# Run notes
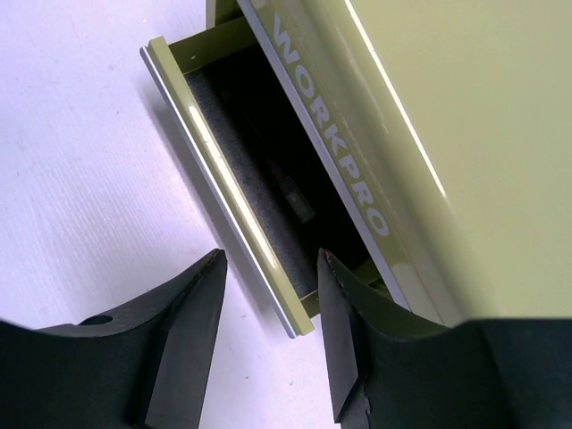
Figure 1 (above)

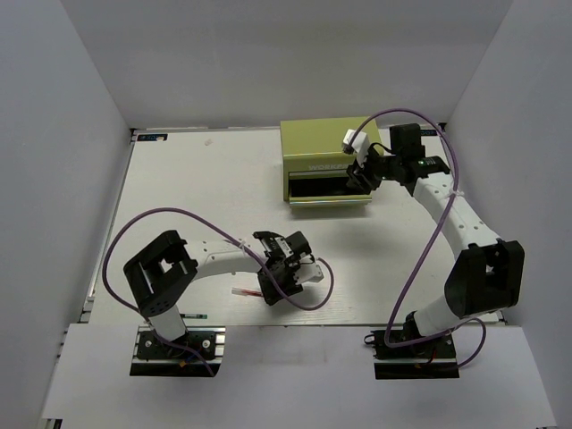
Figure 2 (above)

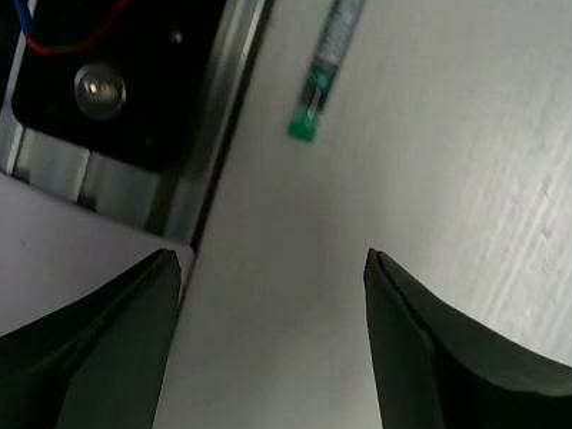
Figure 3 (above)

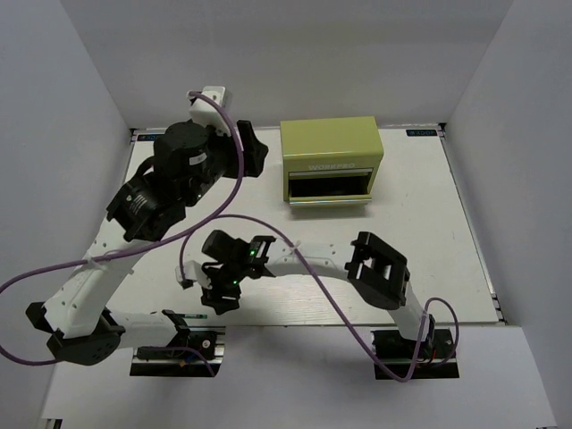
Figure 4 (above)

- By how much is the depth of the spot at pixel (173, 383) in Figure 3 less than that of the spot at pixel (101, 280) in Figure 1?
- 8.2 cm
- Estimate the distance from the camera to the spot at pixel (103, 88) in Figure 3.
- ~20.5 cm
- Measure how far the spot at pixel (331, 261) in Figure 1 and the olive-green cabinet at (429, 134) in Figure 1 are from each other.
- ~6.8 cm
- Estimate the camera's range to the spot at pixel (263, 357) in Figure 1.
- ~33.3 cm
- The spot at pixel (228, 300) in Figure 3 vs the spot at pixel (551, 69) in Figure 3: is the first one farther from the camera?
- Yes
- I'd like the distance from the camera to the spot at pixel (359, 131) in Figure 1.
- ~16.1 cm
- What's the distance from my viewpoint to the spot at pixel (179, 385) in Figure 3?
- ~22.2 cm
